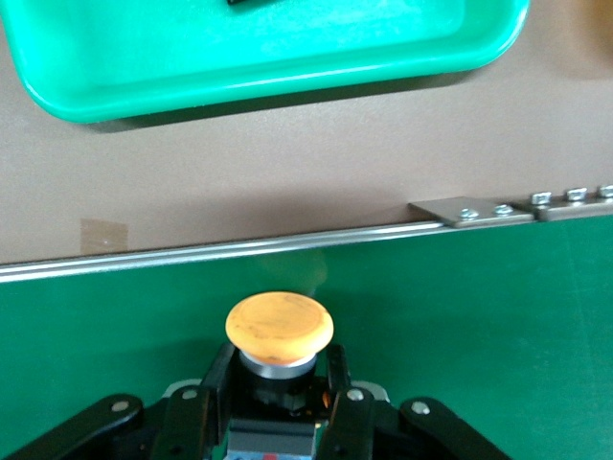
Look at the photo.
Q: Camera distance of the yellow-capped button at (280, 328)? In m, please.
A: about 0.131 m
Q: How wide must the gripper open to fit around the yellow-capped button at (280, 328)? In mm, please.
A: about 38 mm
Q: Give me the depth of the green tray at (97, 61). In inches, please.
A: about 8.1 in
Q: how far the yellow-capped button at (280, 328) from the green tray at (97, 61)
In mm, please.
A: about 185 mm
